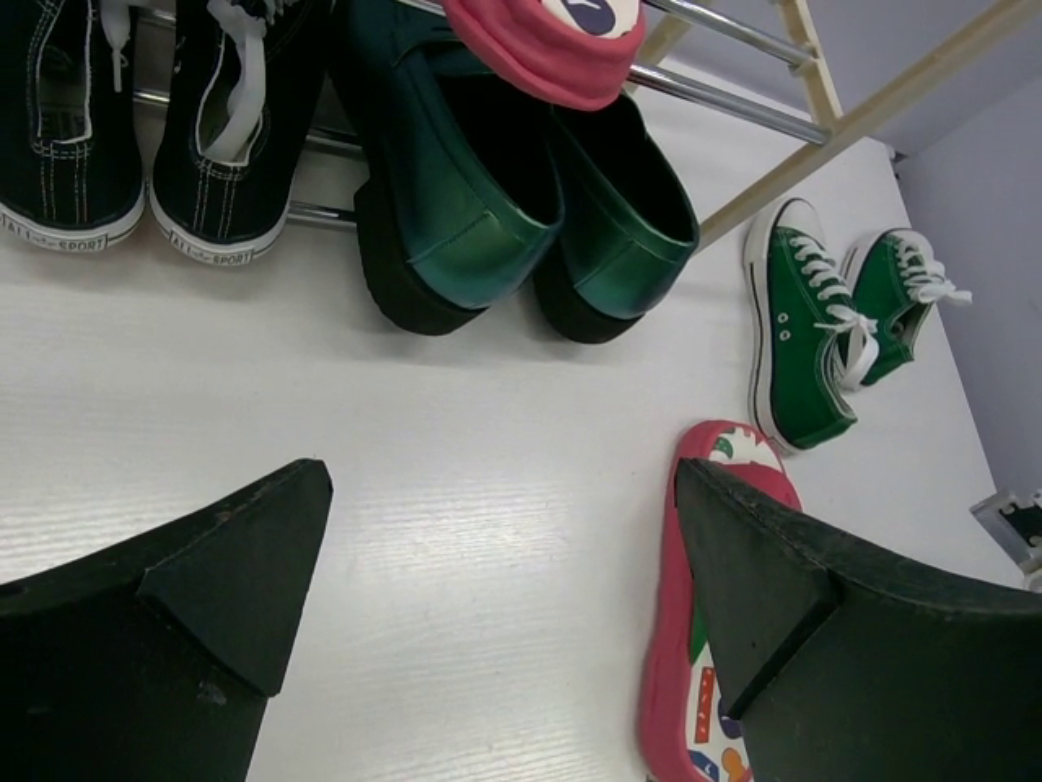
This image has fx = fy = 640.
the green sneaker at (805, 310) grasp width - 0.097 metres
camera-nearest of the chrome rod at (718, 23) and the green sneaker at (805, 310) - the chrome rod
